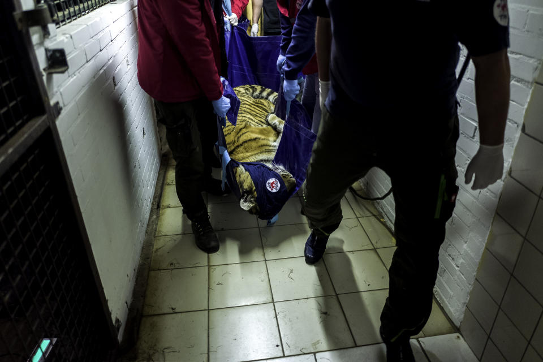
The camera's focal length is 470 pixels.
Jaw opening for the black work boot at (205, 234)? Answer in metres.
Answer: 0.11
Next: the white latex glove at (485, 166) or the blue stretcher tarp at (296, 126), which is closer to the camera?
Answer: white latex glove
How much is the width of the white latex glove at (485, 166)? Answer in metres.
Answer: 0.12
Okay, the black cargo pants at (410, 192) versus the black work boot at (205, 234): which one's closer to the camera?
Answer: black cargo pants
